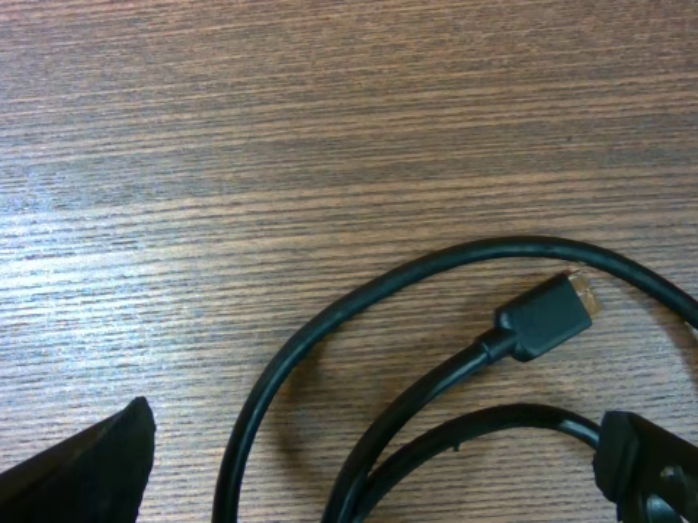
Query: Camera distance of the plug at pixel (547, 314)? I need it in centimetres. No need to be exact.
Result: Approximately 12 cm
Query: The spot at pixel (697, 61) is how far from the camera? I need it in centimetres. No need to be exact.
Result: Approximately 12 cm
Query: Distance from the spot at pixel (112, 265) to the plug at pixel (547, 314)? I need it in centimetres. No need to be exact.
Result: Approximately 12 cm
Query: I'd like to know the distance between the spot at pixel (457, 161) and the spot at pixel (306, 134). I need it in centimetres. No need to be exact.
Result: Approximately 4 cm
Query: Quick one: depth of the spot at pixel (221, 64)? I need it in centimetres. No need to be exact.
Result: Approximately 13 cm
